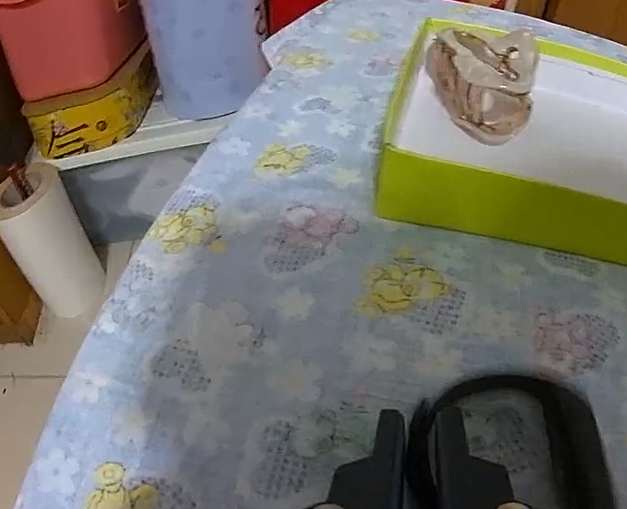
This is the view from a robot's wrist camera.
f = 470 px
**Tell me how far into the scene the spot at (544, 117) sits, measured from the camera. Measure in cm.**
About 23.5 cm.

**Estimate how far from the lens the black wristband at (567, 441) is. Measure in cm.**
Estimated at 11.2 cm.

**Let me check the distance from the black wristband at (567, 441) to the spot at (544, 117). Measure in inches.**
~7.5 in

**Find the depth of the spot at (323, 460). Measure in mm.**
Approximately 122 mm.

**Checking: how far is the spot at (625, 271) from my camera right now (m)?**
0.160 m or so.

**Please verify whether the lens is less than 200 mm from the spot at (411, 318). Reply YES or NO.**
YES

